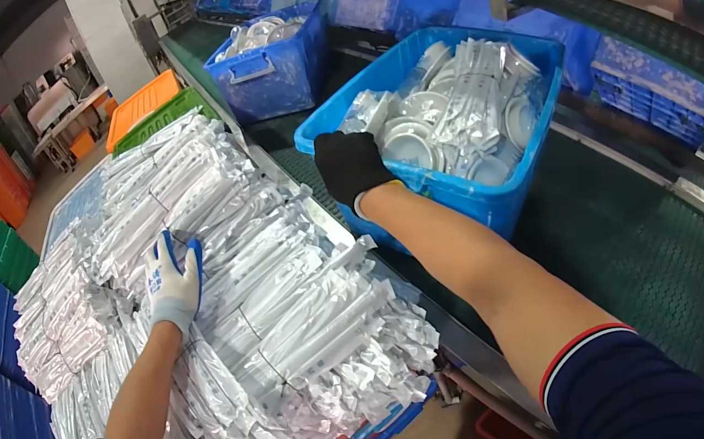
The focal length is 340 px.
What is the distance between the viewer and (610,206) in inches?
23.68

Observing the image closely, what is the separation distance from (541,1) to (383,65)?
0.383 metres

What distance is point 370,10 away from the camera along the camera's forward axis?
1181mm

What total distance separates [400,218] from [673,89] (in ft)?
2.094

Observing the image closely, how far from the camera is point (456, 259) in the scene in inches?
12.01

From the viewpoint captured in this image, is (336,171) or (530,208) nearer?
(336,171)

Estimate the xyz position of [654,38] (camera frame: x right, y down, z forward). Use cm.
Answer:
(39.9, -24.3, 26.5)

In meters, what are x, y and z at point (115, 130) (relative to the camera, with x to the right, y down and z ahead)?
(-1.019, -0.342, 1.130)

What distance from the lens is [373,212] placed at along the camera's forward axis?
0.399 meters

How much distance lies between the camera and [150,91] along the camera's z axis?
129.4 cm

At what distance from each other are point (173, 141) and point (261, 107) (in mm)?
512

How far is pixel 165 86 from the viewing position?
1.230 metres

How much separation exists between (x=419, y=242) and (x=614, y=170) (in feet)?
2.218

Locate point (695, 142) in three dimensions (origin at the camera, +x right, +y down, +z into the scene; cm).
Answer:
(88.6, -18.9, 51.6)

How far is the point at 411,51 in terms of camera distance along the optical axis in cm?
75.7

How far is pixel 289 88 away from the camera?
1109 millimetres

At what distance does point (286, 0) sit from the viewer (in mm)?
1695

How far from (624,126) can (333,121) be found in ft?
2.671

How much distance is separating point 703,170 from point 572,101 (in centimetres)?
61.9
